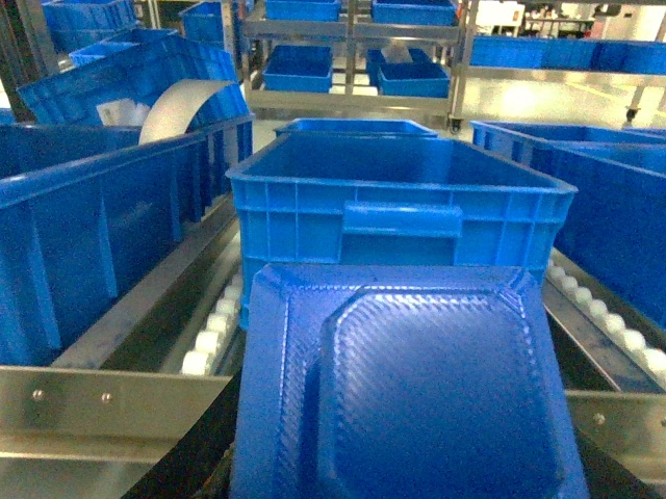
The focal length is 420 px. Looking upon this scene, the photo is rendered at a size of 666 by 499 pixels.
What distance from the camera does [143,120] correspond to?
765 millimetres

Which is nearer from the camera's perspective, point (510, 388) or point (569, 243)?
point (510, 388)

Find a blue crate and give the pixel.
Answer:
(401, 202)

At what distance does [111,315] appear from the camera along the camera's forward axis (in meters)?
0.421

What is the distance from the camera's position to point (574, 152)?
0.663 m

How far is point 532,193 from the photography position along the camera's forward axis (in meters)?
0.366

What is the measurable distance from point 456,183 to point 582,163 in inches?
7.48

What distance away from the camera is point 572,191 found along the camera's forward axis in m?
0.370

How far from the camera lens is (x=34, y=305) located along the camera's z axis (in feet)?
1.154

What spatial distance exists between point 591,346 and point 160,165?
0.554m

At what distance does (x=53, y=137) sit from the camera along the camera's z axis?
71.1 centimetres

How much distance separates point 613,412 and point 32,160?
89.0 centimetres

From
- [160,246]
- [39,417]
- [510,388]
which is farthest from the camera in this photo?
[160,246]

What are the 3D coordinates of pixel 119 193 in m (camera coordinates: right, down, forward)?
(-0.244, -0.072, 0.458)

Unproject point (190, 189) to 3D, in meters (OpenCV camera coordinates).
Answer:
(-0.256, -0.118, 0.708)

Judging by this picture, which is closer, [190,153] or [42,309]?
[42,309]

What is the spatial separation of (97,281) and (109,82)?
484 millimetres

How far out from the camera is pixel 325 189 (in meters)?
0.363
